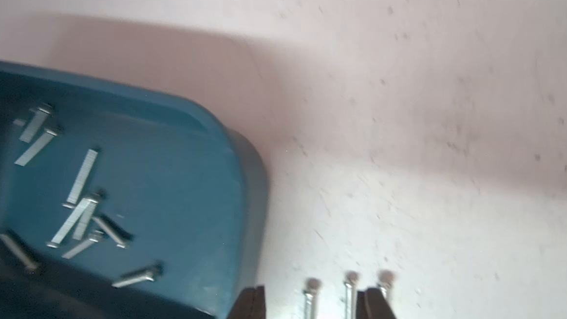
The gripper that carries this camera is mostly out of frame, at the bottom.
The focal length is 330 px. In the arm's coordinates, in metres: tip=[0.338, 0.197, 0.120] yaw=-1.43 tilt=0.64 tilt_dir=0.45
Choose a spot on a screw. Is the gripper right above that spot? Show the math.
Screw: pixel (51, 132)
Where the gripper would land: (359, 237)
Error right in the image ≈ -0.237 m
Error up in the image ≈ 0.063 m
Image right, in the arm's axes = (cos(yaw), sin(yaw)) = (cos(-1.43), sin(-1.43)) = (0.140, -0.990)
Image up, in the arm's axes = (-sin(yaw), cos(yaw)) = (0.990, 0.140)
Move = error right × image right + error up × image up = -0.237 × (0.140, -0.990) + 0.063 × (0.990, 0.140) = (0.029, 0.243) m
Goal = tip + move = (0.338, 0.197) + (0.029, 0.243) = (0.367, 0.440) m
Distance to move = √(0.029² + 0.243²) = 0.245 m
Lined up (within 0.02 m)? 0.245 ≥ 0.02, so no
